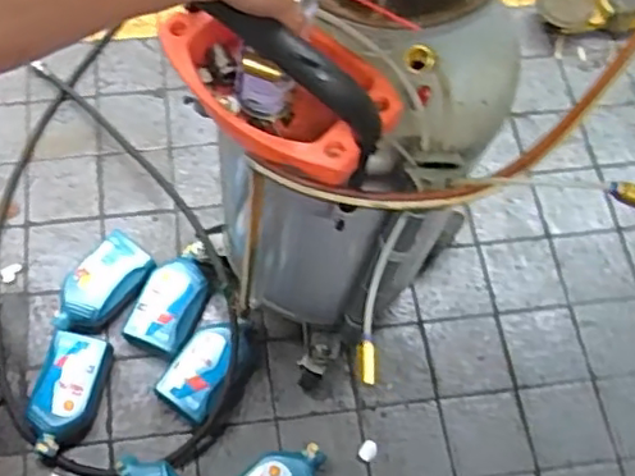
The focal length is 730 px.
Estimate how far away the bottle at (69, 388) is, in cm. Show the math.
Edges: (93, 337), (61, 446)
True span: about 20.6 cm
Apparent span = sqrt((93 - 61)^2 + (446 - 337)^2) = 114 px
Distance from the camera = focal length * true span / apparent span = 730 * 20.6 / 114 = 131.9 cm
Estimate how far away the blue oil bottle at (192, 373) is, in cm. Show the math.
Edges: (229, 325), (170, 406)
True span: about 18.8 cm
Apparent span = sqrt((229 - 170)^2 + (406 - 325)^2) = 100 px
Distance from the camera = focal length * true span / apparent span = 730 * 18.8 / 100 = 137.2 cm
